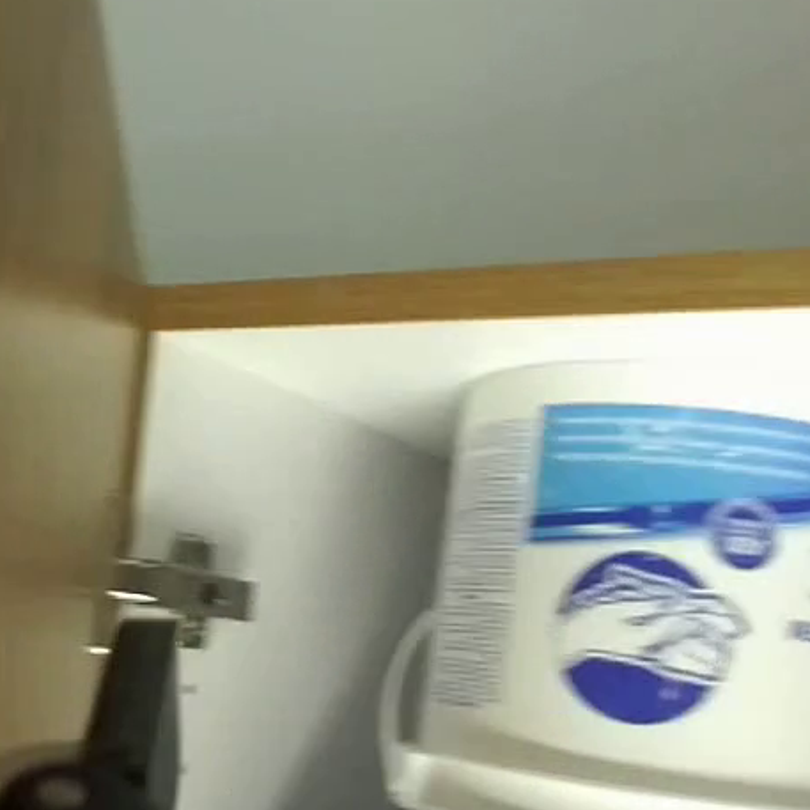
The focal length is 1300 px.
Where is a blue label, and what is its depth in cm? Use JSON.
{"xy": [651, 628], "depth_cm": 42.9}
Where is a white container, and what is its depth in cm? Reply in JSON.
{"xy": [635, 787], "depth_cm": 42.5}
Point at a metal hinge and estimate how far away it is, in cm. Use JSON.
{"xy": [169, 584], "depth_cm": 48.5}
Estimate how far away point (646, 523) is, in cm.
43.5
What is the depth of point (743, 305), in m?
0.373
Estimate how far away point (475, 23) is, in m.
0.830
